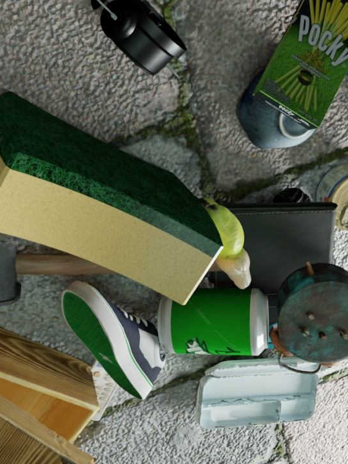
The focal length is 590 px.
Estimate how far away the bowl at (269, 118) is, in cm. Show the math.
Opposite edges: (249, 83), (303, 142)
Physical size ≈ 9.6 cm
Size in the image = √((303 - 249)² + (142 - 83)²) = 80 px
Distance = focal length × physical size / size in the image = 590 × 9.6 / 80 = 70.8 cm
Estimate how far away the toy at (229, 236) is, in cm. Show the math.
Opposite edges: (220, 204), (240, 289)
Physical size ≈ 10.4 cm
Size in the image = √((240 - 220)² + (289 - 204)²) = 87 px
Distance = focal length × physical size / size in the image = 590 × 10.4 / 87 = 70.5 cm
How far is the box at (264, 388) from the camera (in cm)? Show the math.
Opposite edges: (197, 396), (316, 386)
Physical size ≈ 18.6 cm
Size in the image = √((316 - 197)² + (396 - 386)²) = 119 px
Distance = focal length × physical size / size in the image = 590 × 18.6 / 119 = 92.2 cm
